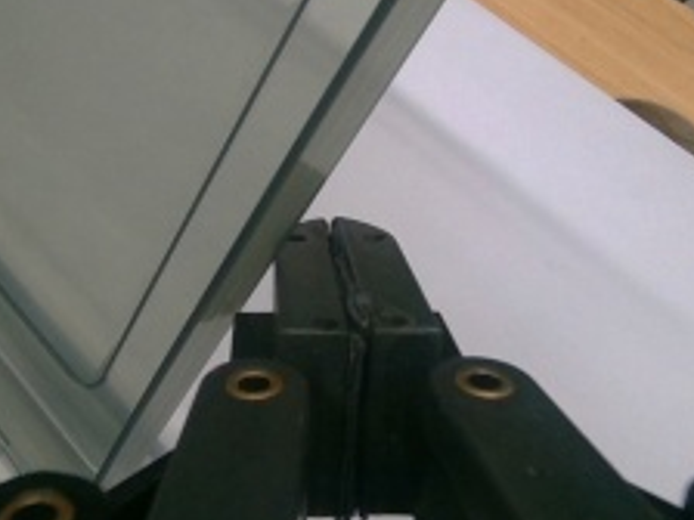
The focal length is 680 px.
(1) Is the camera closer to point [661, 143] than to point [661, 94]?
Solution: yes
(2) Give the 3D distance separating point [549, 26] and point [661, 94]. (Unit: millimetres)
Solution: 49
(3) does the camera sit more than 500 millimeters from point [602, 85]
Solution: no
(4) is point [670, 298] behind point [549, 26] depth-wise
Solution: no
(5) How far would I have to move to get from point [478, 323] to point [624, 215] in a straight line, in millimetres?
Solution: 64
